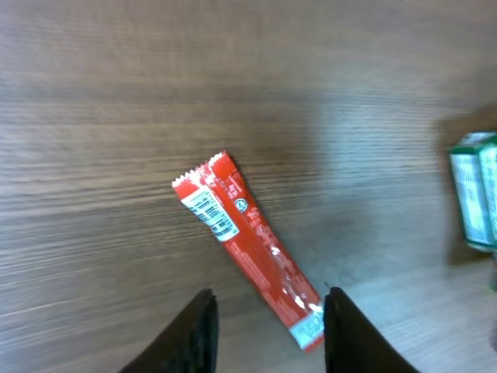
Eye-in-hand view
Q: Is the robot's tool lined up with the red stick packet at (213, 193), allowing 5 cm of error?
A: yes
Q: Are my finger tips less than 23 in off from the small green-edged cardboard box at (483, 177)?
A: yes
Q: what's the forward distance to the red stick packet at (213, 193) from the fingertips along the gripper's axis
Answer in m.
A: 0.094 m
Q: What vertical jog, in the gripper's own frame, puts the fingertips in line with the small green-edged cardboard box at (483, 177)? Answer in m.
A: down: 0.035 m
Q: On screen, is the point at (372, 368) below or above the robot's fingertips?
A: below
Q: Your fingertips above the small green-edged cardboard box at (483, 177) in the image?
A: no
